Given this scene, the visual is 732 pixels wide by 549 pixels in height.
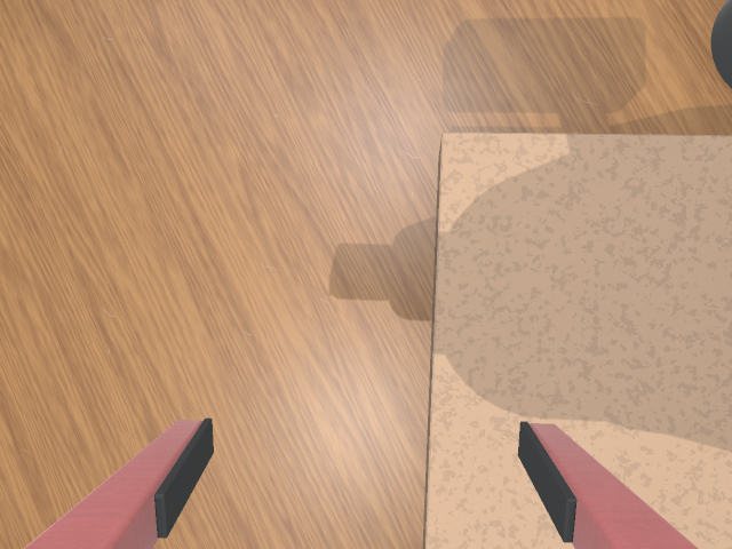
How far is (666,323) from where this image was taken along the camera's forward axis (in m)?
0.213

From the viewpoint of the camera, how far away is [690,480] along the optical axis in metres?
0.209

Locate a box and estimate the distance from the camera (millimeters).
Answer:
[580,327], 216 millimeters

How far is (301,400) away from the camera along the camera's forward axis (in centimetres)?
27.1

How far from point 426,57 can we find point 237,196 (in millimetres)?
125

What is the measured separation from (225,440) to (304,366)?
58 millimetres

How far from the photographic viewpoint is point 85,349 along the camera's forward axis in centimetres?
28.4

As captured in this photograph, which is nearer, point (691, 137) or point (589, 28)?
point (691, 137)

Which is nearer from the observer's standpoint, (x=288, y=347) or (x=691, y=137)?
(x=691, y=137)

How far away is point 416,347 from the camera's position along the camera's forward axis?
26.6 cm

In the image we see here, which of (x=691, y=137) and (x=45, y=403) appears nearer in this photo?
(x=691, y=137)

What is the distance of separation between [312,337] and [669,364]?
0.537 feet

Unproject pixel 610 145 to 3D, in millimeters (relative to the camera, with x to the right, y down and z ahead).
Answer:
(103, -54, 219)

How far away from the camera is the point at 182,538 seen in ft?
0.896

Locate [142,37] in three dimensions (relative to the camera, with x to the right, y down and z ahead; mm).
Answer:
(-126, -133, 291)

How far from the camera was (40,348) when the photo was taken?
28.7 centimetres

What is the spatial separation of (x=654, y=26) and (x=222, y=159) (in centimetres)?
23.4

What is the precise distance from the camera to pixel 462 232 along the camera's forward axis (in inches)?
8.79
